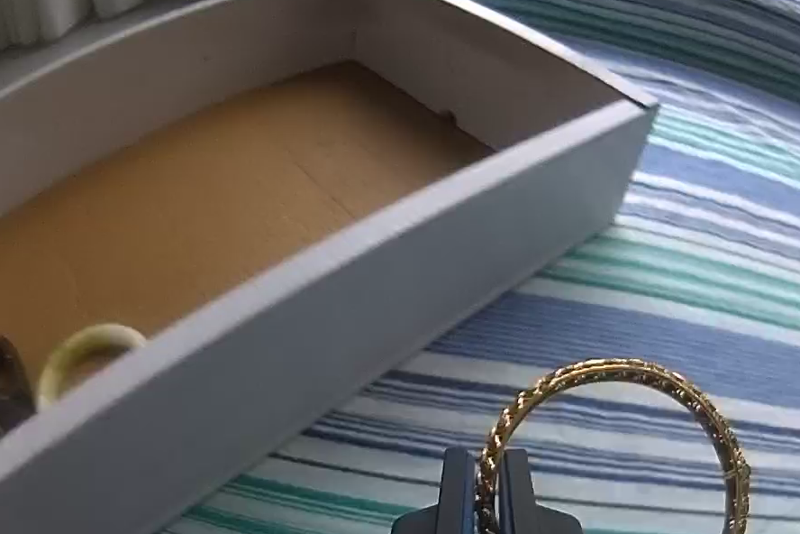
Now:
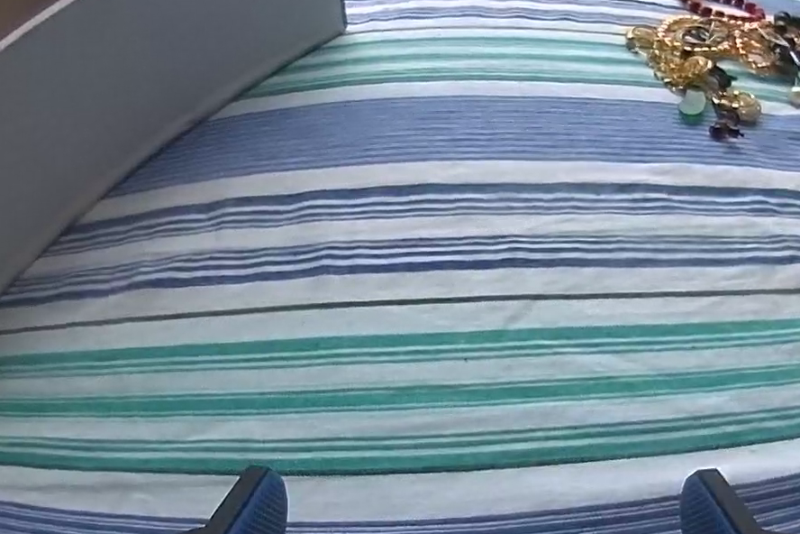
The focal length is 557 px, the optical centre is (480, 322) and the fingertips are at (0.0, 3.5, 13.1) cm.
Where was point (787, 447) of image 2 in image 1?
out of view
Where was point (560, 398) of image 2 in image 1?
out of view
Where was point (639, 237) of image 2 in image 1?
out of view
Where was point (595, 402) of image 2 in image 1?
out of view
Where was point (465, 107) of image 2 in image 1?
[722, 342]
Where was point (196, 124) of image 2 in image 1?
[502, 294]
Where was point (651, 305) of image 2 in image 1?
out of view
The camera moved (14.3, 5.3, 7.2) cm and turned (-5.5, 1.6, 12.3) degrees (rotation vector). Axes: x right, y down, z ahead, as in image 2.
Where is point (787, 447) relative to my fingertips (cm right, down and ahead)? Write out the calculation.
Match in image 1: out of view, so can't triangulate
Depth: about 16.1 cm
Right of the camera: about 10.2 cm
Down from the camera: about 4.1 cm
From the fingertips = (right, down, depth) - fingertips = (10.2, 4.1, 16.1) - (0.0, 3.5, 13.1) = (10.2, 0.6, 3.0) cm
Between the fingers? no
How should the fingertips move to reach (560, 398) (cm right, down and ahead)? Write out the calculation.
Match in image 1: out of view, so can't triangulate
Depth: about 17.1 cm
Right of the camera = (x - centre x) * depth / focal length = (560 - 480) * 17.1 / 557 = 2.5 cm
Down from the camera = (y - centre y) * depth / focal length = (398 - 322) * 17.1 / 557 = 2.3 cm
From the fingertips = (right, down, depth) - fingertips = (2.5, 2.3, 17.1) - (0.0, 3.5, 13.1) = (2.5, -1.2, 4.0) cm
Between the fingers? no
